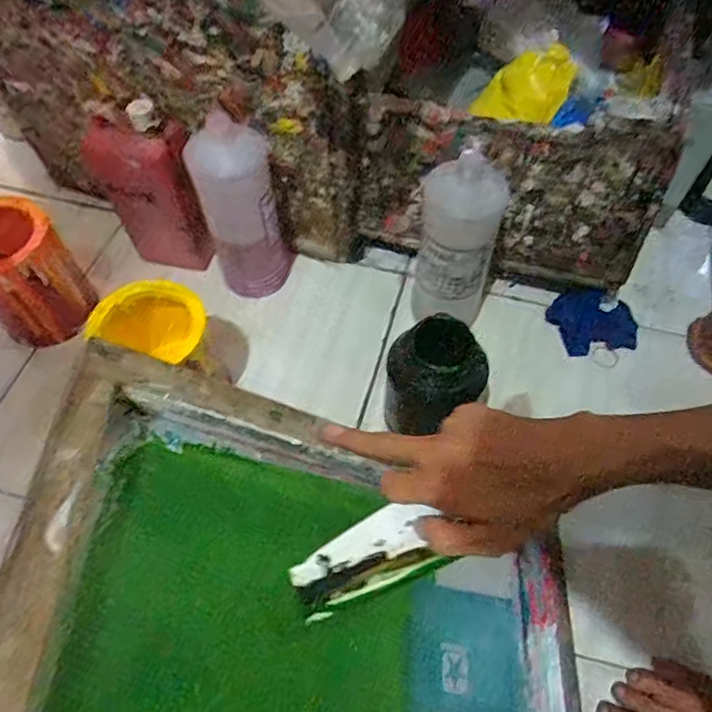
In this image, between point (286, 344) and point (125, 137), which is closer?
point (125, 137)

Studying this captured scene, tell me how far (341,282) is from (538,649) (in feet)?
1.570

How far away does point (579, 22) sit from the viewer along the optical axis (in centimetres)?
70.4

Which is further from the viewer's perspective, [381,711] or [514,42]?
[514,42]

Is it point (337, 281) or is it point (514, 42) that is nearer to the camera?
point (514, 42)

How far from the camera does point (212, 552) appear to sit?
410 mm

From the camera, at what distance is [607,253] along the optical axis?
0.642m

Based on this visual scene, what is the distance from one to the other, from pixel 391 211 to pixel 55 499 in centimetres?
49.4

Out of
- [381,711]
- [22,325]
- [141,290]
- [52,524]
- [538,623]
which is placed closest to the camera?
[52,524]

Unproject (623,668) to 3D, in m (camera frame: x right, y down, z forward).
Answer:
(0.246, 0.287, 0.527)

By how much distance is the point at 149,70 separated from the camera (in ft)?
1.953

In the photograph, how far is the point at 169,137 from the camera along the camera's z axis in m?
0.619

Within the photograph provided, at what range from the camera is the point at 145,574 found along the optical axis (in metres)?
0.377

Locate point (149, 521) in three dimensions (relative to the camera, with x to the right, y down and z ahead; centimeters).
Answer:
(-13.3, 10.7, 38.6)

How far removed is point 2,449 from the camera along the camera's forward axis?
0.653 m

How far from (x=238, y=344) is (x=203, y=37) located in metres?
0.321

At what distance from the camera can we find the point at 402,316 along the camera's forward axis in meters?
0.714

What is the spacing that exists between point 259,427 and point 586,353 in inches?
17.66

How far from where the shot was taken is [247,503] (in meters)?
0.431

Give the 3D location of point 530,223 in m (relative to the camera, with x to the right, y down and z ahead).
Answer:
(0.195, -0.148, 0.647)

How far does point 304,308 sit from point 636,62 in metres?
0.524

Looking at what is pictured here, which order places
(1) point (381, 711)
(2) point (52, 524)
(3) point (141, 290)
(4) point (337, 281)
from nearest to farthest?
(2) point (52, 524)
(1) point (381, 711)
(3) point (141, 290)
(4) point (337, 281)

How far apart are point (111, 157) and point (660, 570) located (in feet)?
2.372
